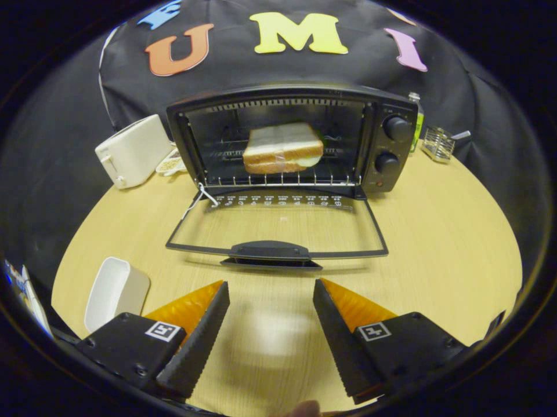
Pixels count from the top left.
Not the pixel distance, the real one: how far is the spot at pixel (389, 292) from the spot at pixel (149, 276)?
About 31.1 cm.
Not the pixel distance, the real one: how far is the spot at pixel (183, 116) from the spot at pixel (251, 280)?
About 25.3 cm.
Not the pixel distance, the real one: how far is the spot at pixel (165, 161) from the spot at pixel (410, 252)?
About 57.2 cm.
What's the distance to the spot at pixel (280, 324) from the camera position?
About 16.0 cm.
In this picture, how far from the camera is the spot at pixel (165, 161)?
About 43.0 cm.
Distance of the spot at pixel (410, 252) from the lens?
About 21.0 cm.
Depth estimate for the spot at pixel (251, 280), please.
About 20.5 cm.
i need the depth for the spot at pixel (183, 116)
About 19.9 cm.
